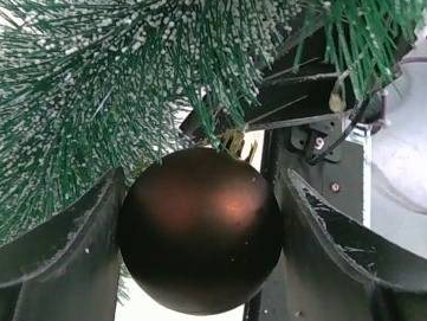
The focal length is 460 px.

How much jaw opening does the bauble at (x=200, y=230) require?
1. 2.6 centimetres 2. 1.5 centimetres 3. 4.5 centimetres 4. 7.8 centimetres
3. 4.5 centimetres
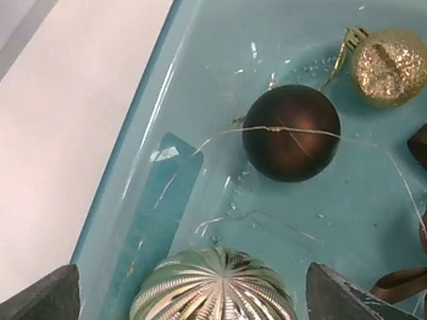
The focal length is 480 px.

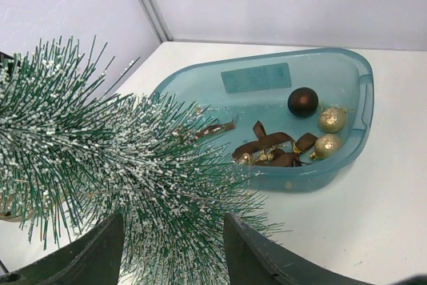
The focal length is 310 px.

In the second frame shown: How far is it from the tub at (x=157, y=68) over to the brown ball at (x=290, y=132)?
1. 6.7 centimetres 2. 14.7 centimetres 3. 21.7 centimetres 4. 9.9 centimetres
1. 6.7 centimetres
